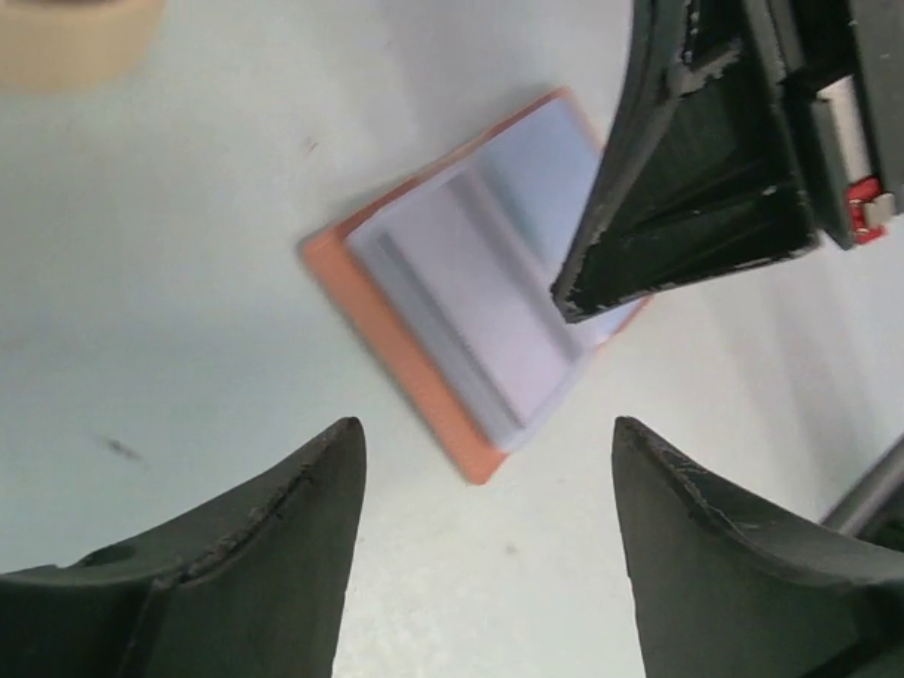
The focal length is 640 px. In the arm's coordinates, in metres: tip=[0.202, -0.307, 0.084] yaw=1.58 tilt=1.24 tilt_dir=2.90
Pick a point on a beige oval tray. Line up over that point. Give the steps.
Beige oval tray: pixel (25, 45)
Going straight down, the gripper lands at: (352, 464)
Error right in the picture: about -0.103 m
Error up in the picture: about 0.088 m
Picture right, in the arm's axes = (cos(yaw), sin(yaw)) = (cos(1.58), sin(1.58)) = (-0.009, 1.000)
Picture up, in the arm's axes = (-sin(yaw), cos(yaw)) = (-1.000, -0.009)
Move = error right * picture right + error up * picture up = -0.103 * (-0.009, 1.000) + 0.088 * (-1.000, -0.009) = (-0.087, -0.104) m
Target = tip + move = (0.202, -0.307) + (-0.087, -0.104) = (0.115, -0.411) m
Distance to move = sqrt((-0.087)^2 + (-0.104)^2) = 0.136 m
Lined up before the move (within 0.02 m)? 0.136 >= 0.02, so no
